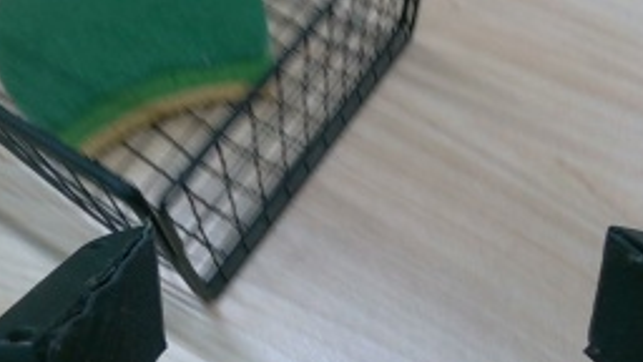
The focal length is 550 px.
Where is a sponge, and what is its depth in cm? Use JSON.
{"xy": [129, 43], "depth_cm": 19.8}
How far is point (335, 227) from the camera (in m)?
0.199
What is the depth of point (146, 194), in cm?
20.2
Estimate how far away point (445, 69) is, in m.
0.231
